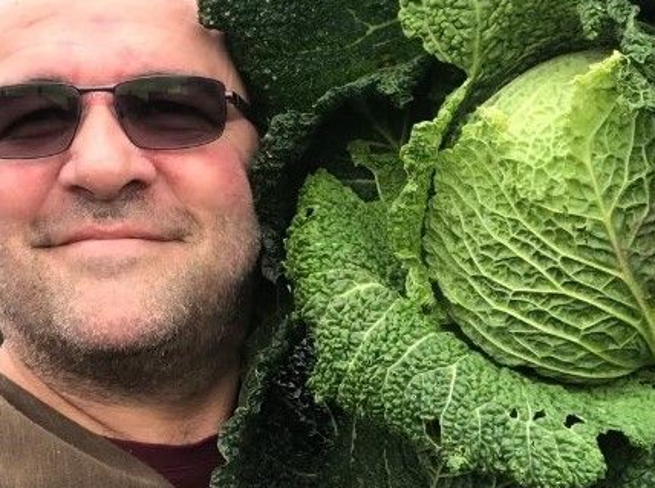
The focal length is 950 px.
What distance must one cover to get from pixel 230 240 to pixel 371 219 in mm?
261

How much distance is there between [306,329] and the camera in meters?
1.73

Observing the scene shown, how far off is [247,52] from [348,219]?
0.38m

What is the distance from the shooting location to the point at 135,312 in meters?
1.69

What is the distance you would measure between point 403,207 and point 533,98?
0.27 meters

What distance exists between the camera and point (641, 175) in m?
1.50

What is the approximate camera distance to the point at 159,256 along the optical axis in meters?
1.71

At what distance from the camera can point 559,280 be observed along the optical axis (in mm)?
1552

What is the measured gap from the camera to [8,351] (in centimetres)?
189

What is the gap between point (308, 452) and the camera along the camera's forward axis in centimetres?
176

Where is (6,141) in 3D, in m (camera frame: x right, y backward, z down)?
(-0.59, -1.72, -0.19)

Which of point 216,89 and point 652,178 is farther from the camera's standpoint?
point 216,89

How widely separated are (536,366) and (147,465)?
0.72m

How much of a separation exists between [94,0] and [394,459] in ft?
3.33

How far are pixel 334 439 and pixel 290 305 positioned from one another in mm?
261

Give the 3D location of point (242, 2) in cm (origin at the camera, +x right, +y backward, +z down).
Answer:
(-16, -174, -44)

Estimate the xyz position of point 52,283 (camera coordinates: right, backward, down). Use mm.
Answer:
(-503, -1711, 73)

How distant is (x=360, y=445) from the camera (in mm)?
1737

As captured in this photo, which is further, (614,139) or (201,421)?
(201,421)

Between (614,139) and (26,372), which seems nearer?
(614,139)

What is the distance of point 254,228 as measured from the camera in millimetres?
1788
